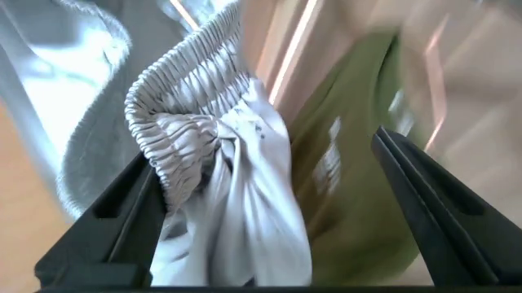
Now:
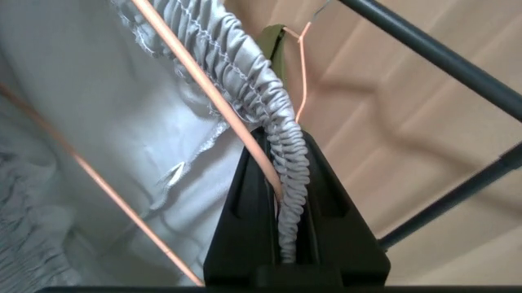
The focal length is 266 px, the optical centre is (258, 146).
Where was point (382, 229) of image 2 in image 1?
hidden
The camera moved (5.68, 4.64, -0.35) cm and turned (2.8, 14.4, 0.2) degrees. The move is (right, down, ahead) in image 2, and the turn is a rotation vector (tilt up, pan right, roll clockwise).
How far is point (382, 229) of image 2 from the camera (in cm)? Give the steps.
In image 1: hidden, so can't triangulate
Estimated depth ≈ 65.5 cm
